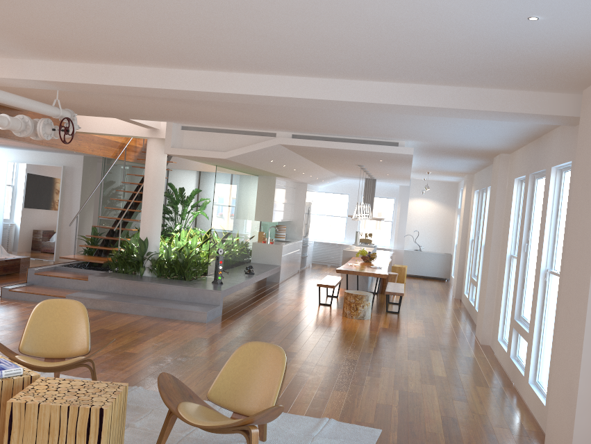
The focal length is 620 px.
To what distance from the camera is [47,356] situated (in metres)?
5.18

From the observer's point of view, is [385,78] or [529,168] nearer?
[385,78]

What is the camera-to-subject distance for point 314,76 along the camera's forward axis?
16.5 feet

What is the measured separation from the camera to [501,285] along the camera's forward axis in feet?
26.8

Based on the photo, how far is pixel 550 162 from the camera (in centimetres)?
599

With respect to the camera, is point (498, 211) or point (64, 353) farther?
point (498, 211)

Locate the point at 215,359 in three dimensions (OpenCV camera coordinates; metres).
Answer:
(-0.86, 1.48, 6.64)

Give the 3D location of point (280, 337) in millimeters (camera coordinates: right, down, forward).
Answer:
(-197, 1497, 7992)

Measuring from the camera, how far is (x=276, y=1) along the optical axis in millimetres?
3226

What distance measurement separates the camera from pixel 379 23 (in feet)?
11.3

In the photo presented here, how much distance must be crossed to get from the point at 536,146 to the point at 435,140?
1.38 m

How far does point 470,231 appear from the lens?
1266 cm

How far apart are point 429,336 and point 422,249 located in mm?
8548

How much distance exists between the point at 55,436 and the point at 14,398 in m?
0.32

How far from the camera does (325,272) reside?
16.3 metres

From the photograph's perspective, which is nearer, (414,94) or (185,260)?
(414,94)

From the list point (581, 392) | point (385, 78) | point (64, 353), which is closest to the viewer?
point (581, 392)

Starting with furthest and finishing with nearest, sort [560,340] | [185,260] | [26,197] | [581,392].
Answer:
[26,197] > [185,260] > [560,340] > [581,392]

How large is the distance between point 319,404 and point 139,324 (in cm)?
341

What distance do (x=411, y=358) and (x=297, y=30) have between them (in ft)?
16.0

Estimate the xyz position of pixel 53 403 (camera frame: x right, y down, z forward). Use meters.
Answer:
(-1.35, 1.02, 3.49)

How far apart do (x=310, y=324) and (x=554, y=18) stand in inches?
259

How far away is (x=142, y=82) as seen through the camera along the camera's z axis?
5352mm
